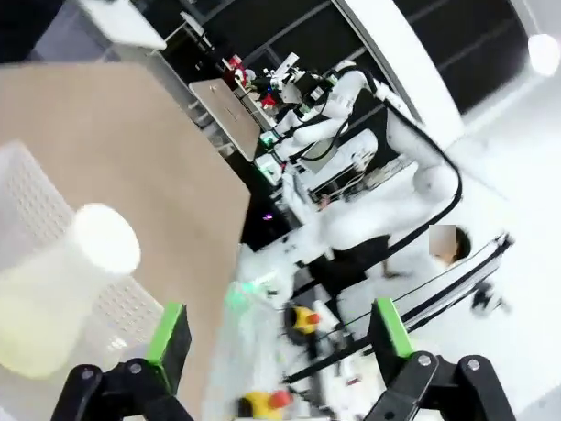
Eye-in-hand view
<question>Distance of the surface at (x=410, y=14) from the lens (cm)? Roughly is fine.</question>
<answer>381 cm</answer>
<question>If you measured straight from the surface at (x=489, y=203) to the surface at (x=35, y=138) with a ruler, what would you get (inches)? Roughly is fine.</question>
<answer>146 in</answer>
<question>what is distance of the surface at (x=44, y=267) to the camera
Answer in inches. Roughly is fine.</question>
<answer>7 in</answer>
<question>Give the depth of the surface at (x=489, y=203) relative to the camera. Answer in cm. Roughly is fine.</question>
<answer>304 cm</answer>
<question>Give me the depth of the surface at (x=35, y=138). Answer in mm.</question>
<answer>384 mm</answer>
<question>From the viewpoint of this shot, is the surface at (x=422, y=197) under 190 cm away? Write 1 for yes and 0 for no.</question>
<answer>1</answer>
